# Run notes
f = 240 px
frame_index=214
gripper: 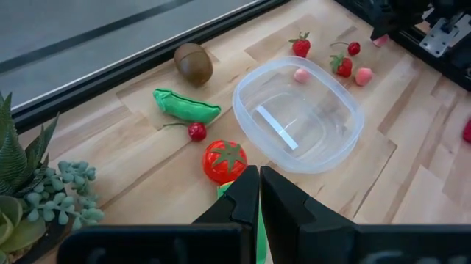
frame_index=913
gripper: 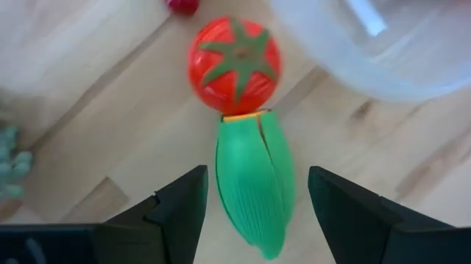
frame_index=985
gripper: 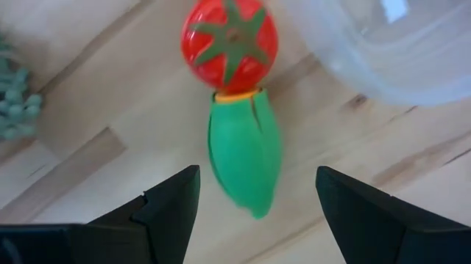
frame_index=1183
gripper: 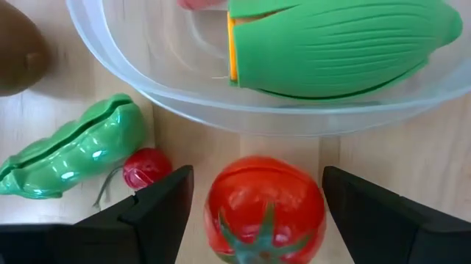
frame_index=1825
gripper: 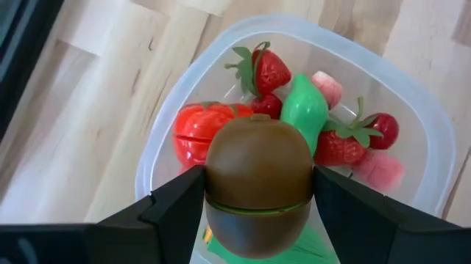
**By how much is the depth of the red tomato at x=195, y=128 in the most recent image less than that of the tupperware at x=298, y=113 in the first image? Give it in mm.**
232 millimeters

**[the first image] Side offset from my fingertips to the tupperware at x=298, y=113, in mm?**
Right: 85 millimeters

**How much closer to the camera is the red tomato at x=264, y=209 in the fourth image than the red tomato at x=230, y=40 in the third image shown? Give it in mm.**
27 millimeters

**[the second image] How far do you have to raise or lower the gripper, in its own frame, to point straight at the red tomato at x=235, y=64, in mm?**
Up: 47 millimeters

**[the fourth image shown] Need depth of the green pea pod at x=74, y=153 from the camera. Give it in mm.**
About 117 millimeters

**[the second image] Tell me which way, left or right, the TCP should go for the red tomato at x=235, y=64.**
Left

